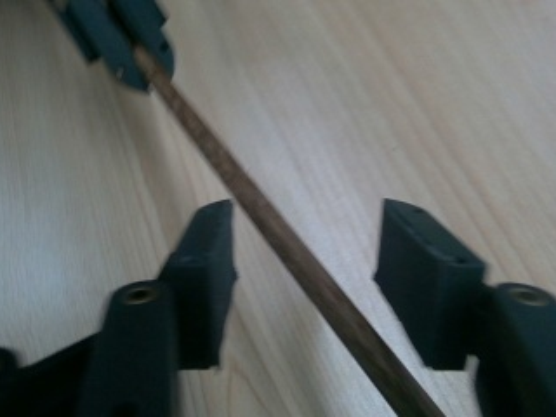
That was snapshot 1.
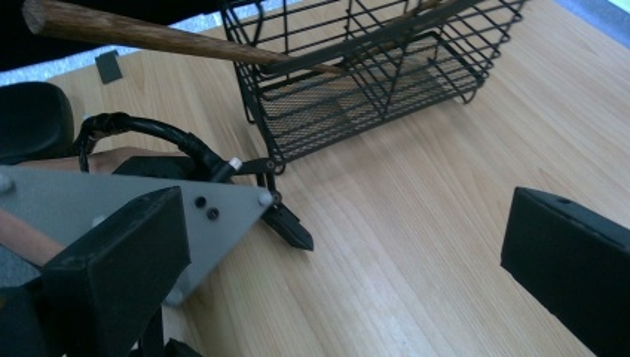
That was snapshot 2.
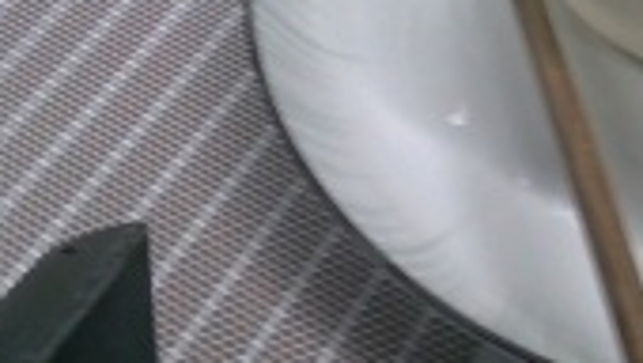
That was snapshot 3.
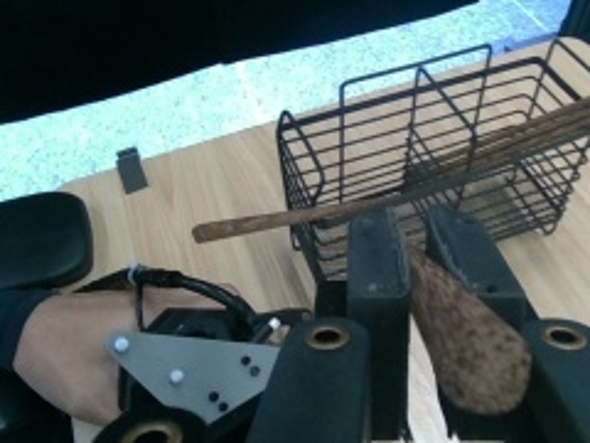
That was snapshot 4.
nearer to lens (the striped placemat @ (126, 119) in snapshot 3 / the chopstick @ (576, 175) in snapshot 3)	chopstick
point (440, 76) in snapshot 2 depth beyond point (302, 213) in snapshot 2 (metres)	0.063
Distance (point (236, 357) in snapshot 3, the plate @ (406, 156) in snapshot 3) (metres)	0.053
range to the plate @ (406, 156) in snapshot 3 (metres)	0.169
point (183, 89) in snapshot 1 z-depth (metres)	0.188
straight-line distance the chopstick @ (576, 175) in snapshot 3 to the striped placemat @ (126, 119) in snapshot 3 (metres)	0.098
